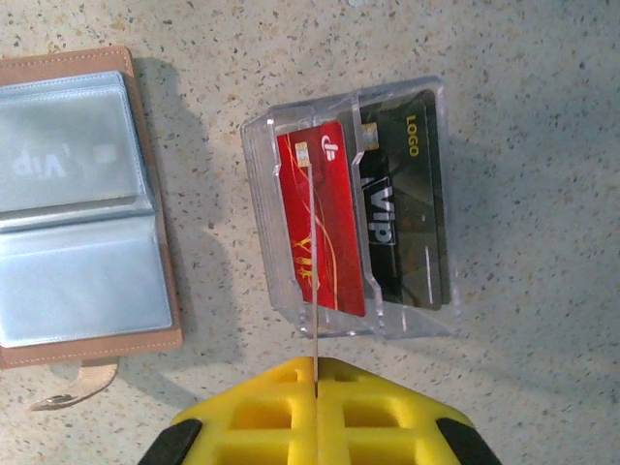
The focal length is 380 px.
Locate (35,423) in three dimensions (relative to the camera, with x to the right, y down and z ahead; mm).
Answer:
(-167, 114, 228)

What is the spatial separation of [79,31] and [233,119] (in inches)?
3.39

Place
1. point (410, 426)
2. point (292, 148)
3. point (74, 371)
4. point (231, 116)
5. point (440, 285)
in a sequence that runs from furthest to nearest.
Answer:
point (74, 371) → point (231, 116) → point (292, 148) → point (440, 285) → point (410, 426)

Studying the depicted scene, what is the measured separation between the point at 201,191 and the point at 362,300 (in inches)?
4.09

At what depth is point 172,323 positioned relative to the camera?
208 mm

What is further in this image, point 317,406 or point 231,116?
point 231,116

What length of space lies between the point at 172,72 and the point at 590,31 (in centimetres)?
21.6

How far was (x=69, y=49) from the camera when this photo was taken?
0.188 metres

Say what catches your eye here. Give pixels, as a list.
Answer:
- edge-on card [315, 291]

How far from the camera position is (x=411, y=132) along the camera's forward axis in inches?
5.81

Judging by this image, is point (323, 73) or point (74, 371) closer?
point (323, 73)

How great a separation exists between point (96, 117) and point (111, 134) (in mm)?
11

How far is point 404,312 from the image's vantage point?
16.8cm

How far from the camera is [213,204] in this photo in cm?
20.6

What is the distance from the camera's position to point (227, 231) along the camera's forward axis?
20.9 cm

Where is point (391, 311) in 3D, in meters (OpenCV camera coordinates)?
(0.036, 0.033, 0.169)

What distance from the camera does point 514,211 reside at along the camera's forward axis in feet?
0.696

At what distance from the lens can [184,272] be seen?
21.3 cm
